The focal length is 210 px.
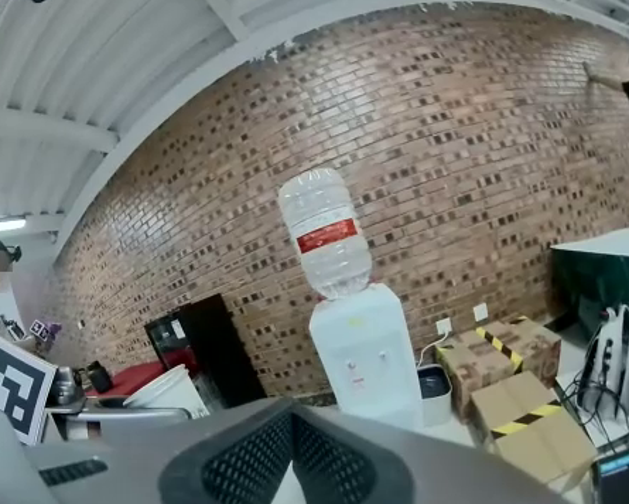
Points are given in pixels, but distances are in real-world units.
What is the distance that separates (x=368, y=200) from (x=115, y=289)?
2.340 m

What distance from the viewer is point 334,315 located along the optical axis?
2.087 ft

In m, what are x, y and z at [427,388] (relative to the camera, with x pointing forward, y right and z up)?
(0.937, 0.634, -0.703)

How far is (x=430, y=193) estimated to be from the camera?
1096 millimetres

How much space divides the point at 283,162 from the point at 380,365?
113.3 cm

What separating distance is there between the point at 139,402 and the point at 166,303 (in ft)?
5.587

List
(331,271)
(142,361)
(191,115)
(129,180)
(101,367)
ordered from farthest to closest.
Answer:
(142,361) → (129,180) → (191,115) → (101,367) → (331,271)

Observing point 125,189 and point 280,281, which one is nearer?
point 280,281

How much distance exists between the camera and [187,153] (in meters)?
1.307

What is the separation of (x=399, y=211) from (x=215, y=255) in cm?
114.2

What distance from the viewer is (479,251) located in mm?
1066

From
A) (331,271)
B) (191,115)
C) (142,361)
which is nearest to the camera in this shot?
(331,271)

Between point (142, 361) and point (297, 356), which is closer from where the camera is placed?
point (297, 356)

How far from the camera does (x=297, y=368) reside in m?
1.275

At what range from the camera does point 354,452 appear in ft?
0.168

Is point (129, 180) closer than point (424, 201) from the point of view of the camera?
No

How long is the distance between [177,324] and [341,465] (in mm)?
1194

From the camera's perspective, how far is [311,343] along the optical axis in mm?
1250

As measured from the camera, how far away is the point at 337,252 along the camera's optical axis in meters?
0.659

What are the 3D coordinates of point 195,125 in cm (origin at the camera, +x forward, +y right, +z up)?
(128.1, -78.5, 91.1)

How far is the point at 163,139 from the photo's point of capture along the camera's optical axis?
1.336 m

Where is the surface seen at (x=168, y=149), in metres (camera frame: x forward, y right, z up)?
(1.333, -1.036, 0.803)

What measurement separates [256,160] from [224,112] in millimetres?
442
